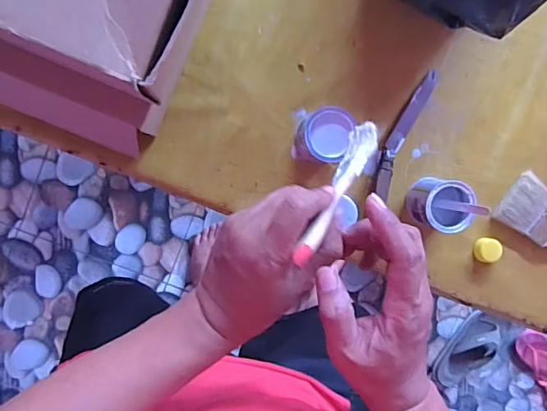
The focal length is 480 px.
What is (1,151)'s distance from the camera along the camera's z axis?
47.02 inches

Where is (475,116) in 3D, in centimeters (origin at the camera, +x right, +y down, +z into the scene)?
(24.0, -10.6, 56.5)

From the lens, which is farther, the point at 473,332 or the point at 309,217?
the point at 473,332

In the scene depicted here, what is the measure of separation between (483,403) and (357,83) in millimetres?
1214

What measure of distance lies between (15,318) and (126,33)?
1177 millimetres

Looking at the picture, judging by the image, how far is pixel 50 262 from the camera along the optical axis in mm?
1240

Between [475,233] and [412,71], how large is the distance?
20.7 centimetres

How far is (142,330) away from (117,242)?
94.3cm

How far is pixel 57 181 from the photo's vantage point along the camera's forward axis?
1.214 metres

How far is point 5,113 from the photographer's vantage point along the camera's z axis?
492 mm

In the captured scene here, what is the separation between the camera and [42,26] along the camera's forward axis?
1.025 ft

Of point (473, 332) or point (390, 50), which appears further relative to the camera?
point (473, 332)

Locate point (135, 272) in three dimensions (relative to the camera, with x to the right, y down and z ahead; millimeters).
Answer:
(-366, 178, 1265)

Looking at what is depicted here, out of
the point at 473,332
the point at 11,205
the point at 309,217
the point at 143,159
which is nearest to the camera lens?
the point at 309,217

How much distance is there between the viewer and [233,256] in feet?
1.085

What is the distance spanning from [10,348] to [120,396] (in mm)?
1118

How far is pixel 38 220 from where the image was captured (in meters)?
1.224

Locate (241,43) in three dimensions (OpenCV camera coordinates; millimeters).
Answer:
(-35, -178, 521)

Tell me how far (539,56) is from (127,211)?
3.265 feet

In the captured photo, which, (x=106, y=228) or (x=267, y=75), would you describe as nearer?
(x=267, y=75)

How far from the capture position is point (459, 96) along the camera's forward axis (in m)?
0.559

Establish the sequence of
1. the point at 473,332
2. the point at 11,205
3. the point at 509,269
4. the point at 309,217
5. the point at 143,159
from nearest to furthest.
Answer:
the point at 309,217
the point at 143,159
the point at 509,269
the point at 11,205
the point at 473,332

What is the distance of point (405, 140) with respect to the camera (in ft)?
1.827
